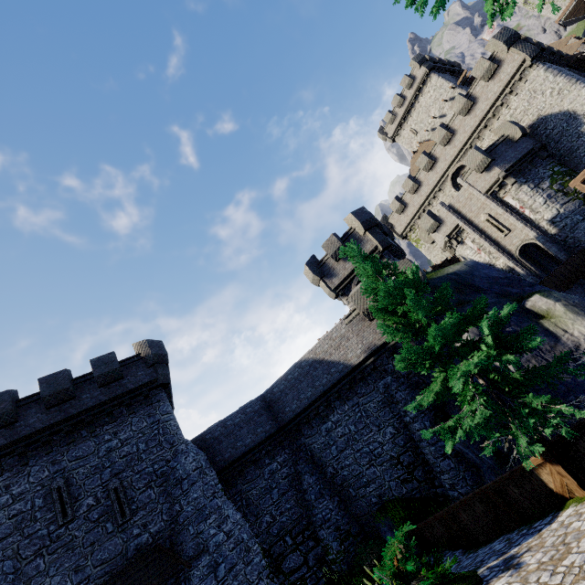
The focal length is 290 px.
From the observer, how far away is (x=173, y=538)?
1457 cm

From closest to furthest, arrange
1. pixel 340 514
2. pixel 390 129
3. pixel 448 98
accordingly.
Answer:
pixel 340 514 < pixel 448 98 < pixel 390 129

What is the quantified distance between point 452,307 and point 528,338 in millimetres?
2924

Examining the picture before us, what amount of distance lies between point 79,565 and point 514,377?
1967 cm

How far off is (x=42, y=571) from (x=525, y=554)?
1848 centimetres

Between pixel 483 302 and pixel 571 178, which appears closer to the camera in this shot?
pixel 483 302

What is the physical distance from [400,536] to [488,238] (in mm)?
28042

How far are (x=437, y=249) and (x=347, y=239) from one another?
19.4 meters

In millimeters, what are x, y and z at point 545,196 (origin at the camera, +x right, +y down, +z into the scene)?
(20427, -7720, 23641)

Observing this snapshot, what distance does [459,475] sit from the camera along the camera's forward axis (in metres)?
13.0

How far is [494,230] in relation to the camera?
88.1 feet

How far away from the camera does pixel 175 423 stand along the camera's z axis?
17812 millimetres

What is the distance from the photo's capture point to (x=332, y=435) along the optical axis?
18.2 meters

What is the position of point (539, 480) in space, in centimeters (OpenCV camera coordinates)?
(697, 529, 824)

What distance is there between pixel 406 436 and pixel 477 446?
393 centimetres

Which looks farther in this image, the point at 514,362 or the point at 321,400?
the point at 321,400

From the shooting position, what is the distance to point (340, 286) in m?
22.6

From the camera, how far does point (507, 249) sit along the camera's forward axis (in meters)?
26.6

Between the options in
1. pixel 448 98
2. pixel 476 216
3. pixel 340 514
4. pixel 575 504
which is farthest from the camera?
pixel 448 98

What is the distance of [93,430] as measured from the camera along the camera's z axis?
53.4 feet

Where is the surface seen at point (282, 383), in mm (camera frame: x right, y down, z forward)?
(-653, 6190, 19906)

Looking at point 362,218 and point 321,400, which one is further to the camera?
point 362,218

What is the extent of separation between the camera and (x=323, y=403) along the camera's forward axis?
18.3m
